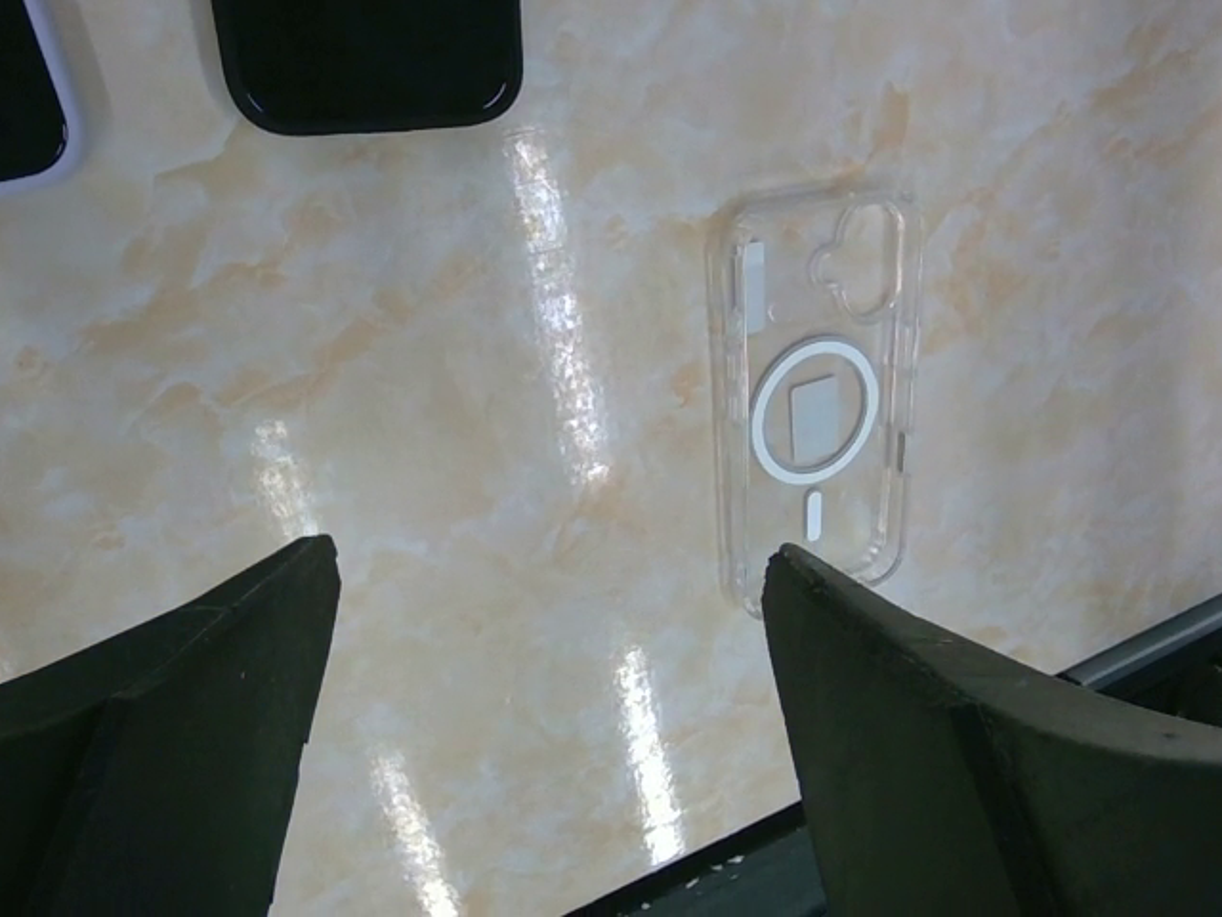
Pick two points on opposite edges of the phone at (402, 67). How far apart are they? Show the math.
Actual size ≈ 7.5 cm
Edges: (224, 67), (522, 67)
Size in pixels = 522 - 224 = 298 px
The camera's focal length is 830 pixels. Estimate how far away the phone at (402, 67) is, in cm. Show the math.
Distance = focal length * actual size / size in pixels = 830 * 7.5 / 298 = 20.9 cm
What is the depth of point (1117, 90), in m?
0.308
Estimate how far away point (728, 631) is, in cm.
32.2
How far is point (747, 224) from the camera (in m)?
0.270
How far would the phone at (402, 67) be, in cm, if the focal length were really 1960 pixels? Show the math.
Distance = focal length * actual size / size in pixels = 1960 * 7.5 / 298 = 49.3 cm
